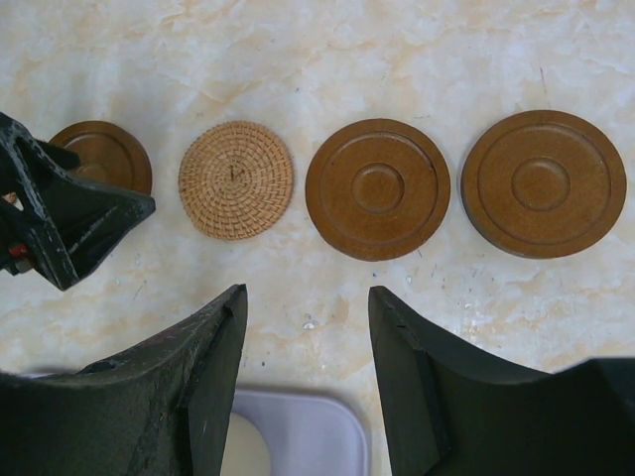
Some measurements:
- How far forward, along the gripper's axis, is the small woven coaster at 236,169 from the tips of the jaws in inches?
- About 6.6 inches.
- If I wanted my jaws lined up with the small woven coaster at 236,169, how far would I slide sideways in inches?
- 2.4 inches left.
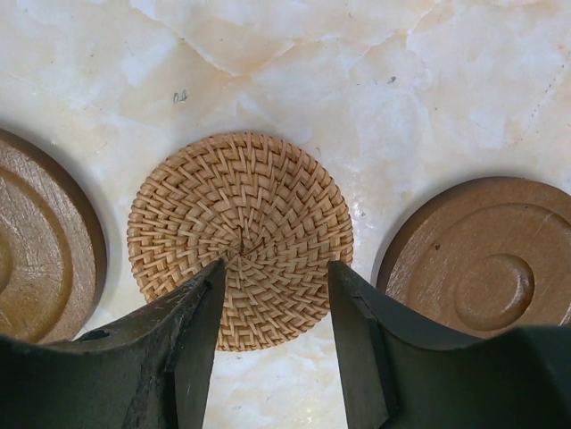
- How far forward, along the gripper's axis, is the dark wooden coaster at 478,261 from the tips of the jaws in inches?
- About 0.3 inches.
- If I wanted my jaws lined up with the woven coaster at 244,198, how far would I slide sideways in inches?
- 0.5 inches left.
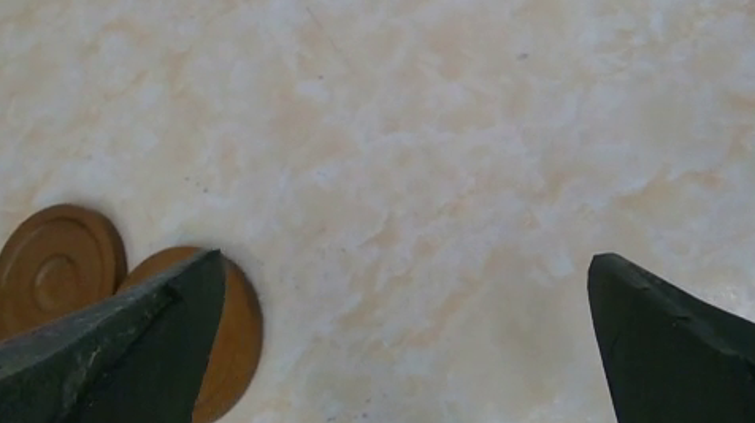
- How far forward, along the gripper's axis, is the dark wooden coaster at 61,265 from the tips of the jaws in inches?
- About 5.6 inches.
- If I wanted my jaws lined up with the dark wooden coaster at 61,265, how far would I slide sideways in inches?
- 9.5 inches left.
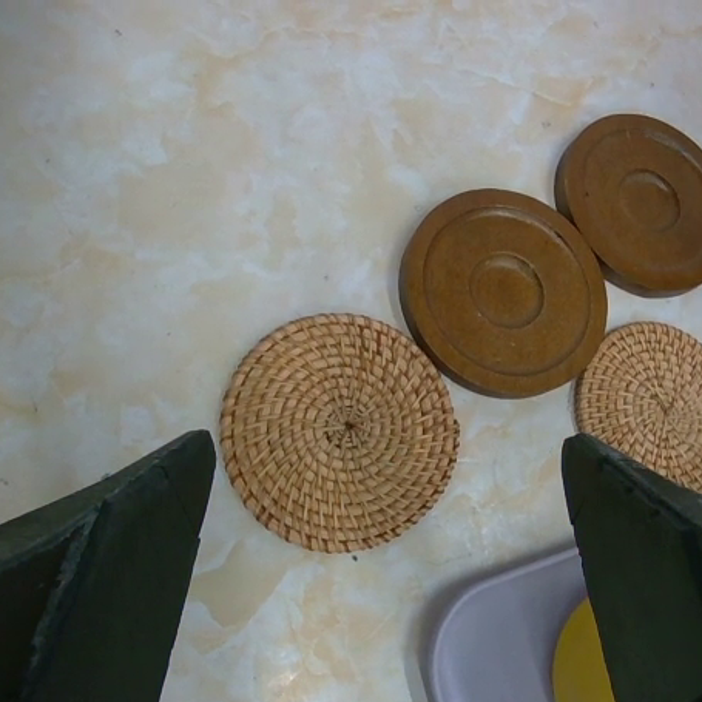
- How far forward, along the gripper's axis, is the dark wooden coaster at 502,281 from the tips of the jaws in inches?
- About 5.9 inches.
- If I wanted my jaws lined up with the woven straw-coloured round coaster at 340,428, how far would I slide sideways in inches?
- 0.8 inches left.
